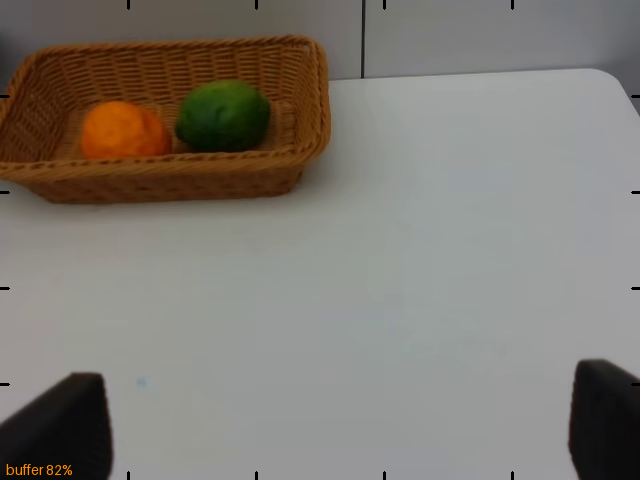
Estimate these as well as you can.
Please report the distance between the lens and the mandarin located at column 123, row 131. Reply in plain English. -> From the lens, the mandarin located at column 123, row 131 is about 51 cm away.
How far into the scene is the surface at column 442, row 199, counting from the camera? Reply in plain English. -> The surface at column 442, row 199 is at a depth of 55 cm.
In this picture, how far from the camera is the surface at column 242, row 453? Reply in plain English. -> The estimated depth of the surface at column 242, row 453 from the camera is 39 cm.
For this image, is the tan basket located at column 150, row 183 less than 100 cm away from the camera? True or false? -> True.
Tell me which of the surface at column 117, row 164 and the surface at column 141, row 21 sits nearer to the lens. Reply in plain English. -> Between the surface at column 117, row 164 and the surface at column 141, row 21, the one more in the foreground is the surface at column 117, row 164.
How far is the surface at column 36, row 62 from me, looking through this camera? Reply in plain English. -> From the viewpoint of this photo, the surface at column 36, row 62 is 61 cm away.
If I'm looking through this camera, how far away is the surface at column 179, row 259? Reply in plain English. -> In camera coordinates, the surface at column 179, row 259 has a depth of 51 cm.
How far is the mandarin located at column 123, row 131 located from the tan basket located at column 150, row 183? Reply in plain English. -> The mandarin located at column 123, row 131 and the tan basket located at column 150, row 183 sit about 5 cm from each other.
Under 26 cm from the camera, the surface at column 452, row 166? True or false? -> False.
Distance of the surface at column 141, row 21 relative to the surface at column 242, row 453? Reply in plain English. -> The distance separating the surface at column 242, row 453 and the surface at column 141, row 21 is roughly 46 cm.
